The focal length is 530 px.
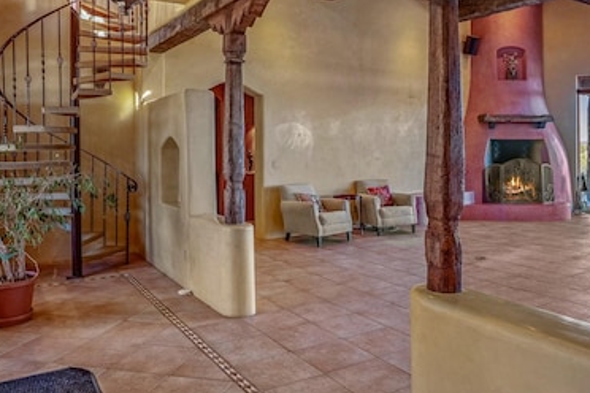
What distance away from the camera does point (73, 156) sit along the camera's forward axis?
20.3 feet

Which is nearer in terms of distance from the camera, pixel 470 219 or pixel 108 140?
pixel 108 140

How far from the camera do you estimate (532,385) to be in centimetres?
195

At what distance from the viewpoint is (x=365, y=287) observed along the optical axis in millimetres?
5325

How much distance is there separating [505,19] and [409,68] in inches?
86.8

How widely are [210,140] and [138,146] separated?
2373 millimetres

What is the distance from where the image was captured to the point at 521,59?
982 centimetres

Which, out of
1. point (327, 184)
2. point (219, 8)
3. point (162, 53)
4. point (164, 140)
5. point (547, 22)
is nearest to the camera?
point (219, 8)

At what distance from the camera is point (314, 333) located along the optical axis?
4.12 metres

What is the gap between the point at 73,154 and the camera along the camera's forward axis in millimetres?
6196

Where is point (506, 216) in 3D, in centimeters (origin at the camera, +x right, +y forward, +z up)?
(389, 950, -36)

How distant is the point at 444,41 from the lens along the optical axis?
256 cm

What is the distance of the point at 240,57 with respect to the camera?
4.91 meters

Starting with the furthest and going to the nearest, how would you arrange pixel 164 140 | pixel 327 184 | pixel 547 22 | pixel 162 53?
pixel 547 22 > pixel 327 184 > pixel 162 53 > pixel 164 140

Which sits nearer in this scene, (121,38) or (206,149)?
(206,149)

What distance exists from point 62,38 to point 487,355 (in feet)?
22.7

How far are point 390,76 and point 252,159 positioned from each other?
2.88 metres

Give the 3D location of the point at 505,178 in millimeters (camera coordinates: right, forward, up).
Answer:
(3965, 9713, 348)

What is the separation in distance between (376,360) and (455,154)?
168 cm

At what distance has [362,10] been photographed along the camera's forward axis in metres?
8.83

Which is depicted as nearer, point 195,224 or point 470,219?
point 195,224

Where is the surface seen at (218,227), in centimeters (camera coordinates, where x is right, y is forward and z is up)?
(-66, 472, -26)

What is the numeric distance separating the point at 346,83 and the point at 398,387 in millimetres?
6355
